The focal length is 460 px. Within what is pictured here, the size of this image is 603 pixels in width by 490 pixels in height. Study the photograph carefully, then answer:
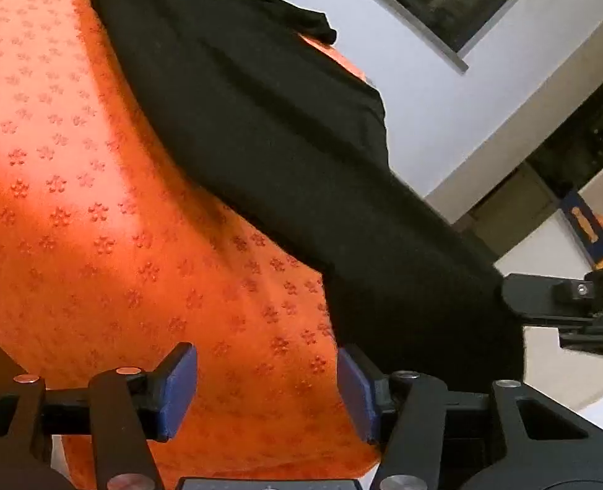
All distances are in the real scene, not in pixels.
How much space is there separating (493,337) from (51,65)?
1.095 feet

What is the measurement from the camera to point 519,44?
2019 mm

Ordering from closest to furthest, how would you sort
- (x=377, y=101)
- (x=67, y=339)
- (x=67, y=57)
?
1. (x=67, y=339)
2. (x=67, y=57)
3. (x=377, y=101)

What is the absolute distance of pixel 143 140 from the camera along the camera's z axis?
30.0 cm

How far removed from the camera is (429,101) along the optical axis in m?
2.259

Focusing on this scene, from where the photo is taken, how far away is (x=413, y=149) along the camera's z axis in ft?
7.999

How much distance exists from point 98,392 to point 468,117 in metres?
2.491

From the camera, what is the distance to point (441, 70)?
215.7cm

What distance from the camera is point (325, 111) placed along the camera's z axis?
0.558 m

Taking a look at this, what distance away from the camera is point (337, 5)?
2007mm

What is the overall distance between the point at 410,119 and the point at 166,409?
241.2 centimetres

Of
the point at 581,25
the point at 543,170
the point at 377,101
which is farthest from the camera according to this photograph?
the point at 543,170

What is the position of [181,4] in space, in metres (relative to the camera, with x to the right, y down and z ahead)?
(-0.134, -0.276, 0.470)

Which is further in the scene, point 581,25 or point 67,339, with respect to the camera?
point 581,25

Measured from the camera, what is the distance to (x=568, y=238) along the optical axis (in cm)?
149.6

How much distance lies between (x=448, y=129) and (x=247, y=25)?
6.444 ft

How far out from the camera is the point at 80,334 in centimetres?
24.3

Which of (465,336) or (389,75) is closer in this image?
(465,336)

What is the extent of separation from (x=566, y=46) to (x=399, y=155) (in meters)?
1.120

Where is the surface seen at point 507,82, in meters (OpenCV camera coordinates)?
(1.083, -0.836, 2.144)

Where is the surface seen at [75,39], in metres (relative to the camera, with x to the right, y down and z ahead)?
(-0.185, -0.172, 0.327)

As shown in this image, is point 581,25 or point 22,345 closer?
point 22,345

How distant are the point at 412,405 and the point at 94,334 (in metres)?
0.210
